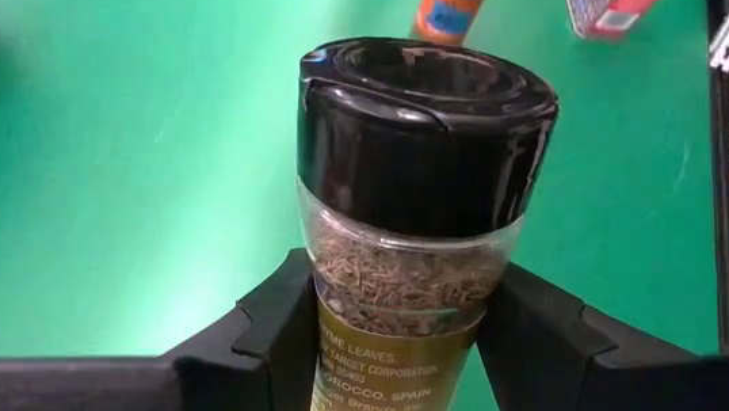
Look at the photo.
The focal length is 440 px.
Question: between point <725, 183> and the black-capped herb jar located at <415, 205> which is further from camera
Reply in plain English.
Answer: It's point <725, 183>.

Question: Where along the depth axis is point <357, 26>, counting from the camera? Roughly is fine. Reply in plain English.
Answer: Depth: 371 mm.

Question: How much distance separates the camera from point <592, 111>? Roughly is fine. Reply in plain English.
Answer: 379 mm.

